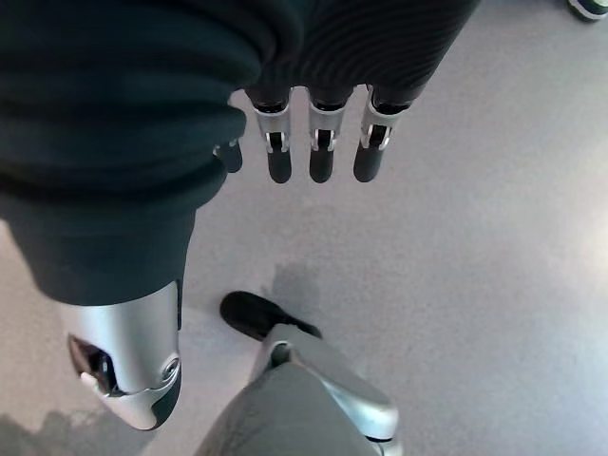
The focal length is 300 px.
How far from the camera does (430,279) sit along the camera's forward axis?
23.15 inches

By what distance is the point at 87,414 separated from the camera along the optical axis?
0.51m

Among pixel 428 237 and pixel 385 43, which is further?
pixel 428 237

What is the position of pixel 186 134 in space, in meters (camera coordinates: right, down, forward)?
(-0.021, -0.022, 0.062)

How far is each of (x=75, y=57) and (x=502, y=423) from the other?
0.75 metres

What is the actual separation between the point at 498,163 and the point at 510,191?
0.209 ft

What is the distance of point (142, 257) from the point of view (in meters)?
0.07

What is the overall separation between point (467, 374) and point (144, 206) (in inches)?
26.17

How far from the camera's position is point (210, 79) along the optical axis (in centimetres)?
6.1

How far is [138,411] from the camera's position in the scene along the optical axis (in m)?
0.11

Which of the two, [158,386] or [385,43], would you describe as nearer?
[385,43]

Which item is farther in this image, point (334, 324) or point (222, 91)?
point (334, 324)

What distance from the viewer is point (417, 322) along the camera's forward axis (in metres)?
0.57

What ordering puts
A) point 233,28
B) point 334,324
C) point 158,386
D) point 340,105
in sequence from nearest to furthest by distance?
point 233,28
point 158,386
point 340,105
point 334,324

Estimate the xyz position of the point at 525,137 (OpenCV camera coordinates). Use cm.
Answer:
(51.2, -22.9, 65.6)

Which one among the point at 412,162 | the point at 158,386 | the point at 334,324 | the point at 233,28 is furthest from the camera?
the point at 412,162

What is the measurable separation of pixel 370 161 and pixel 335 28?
11.5cm

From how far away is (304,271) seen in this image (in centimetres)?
57.7

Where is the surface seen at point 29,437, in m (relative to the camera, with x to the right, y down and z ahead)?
(-0.434, 0.325, 0.494)

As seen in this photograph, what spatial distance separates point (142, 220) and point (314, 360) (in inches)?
11.03

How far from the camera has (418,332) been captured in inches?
22.43

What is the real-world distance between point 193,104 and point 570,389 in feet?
2.66

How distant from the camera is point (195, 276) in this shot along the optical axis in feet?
1.85
